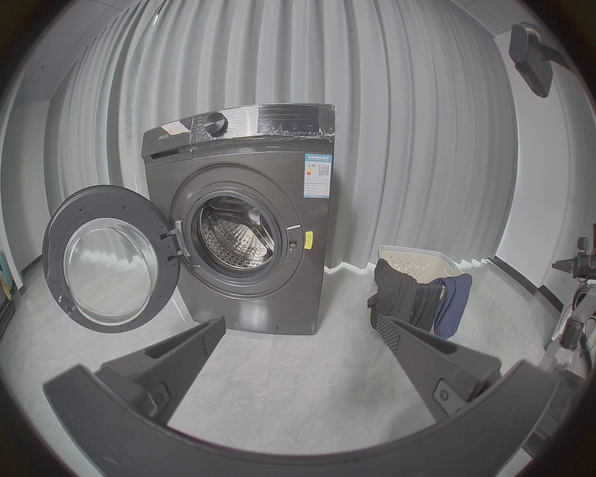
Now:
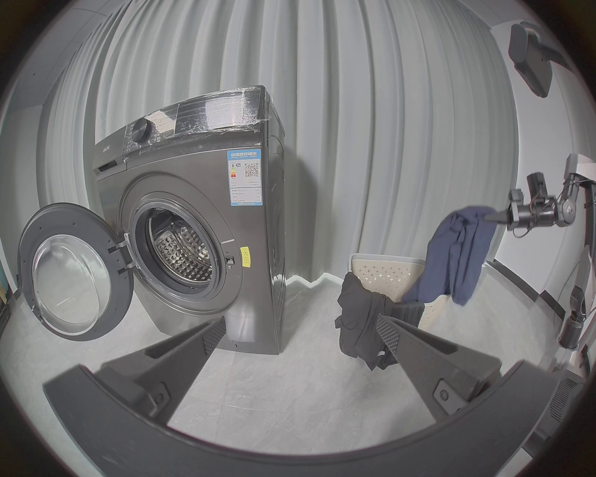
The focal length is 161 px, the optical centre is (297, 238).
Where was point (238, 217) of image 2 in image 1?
[307, 206]
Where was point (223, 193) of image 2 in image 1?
[297, 187]
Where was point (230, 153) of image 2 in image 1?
[307, 155]
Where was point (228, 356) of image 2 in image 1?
[266, 340]
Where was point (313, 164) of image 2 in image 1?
[338, 164]
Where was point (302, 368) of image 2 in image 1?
[336, 346]
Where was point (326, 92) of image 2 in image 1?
[351, 103]
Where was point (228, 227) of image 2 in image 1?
[297, 214]
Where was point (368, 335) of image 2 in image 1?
[397, 308]
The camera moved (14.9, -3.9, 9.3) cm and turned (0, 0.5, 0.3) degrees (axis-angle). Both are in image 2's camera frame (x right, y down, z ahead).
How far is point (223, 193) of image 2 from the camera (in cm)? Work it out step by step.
Match in image 1: (297, 187)
Lens distortion: too large to triangulate
Depth by eye: about 30.8 cm
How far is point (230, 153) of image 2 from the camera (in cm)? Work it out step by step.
Match in image 1: (307, 155)
Lens distortion: too large to triangulate
Depth by eye: about 27.4 cm
